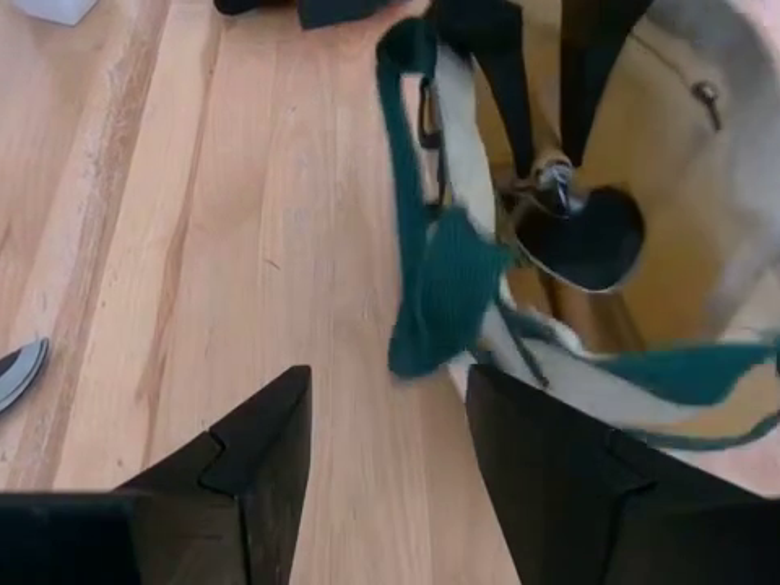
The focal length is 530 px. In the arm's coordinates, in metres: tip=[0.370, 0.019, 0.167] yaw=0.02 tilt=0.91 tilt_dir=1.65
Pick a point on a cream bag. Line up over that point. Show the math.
Cream bag: at (550, 130)
Where the gripper would land: (384, 513)
Gap right in the picture ≈ 0.076 m
Gap up in the picture ≈ 0.137 m
Picture right, in the arm's axes = (cos(yaw), sin(yaw)) = (cos(0.02), sin(0.02)) = (1.000, 0.020)
Picture up, in the arm's axes = (-sin(yaw), cos(yaw)) = (-0.020, 1.000)
Move = gap right * picture right + gap up * picture up = 0.076 * (1.000, 0.020) + 0.137 * (-0.020, 1.000) = (0.073, 0.139) m
New position = tip + move = (0.370, 0.019) + (0.073, 0.139) = (0.443, 0.158) m
Distance to move = sqrt(0.073^2 + 0.139^2) = 0.157 m
Already lined up (within 0.02 m)? 0.157 >= 0.02, so no
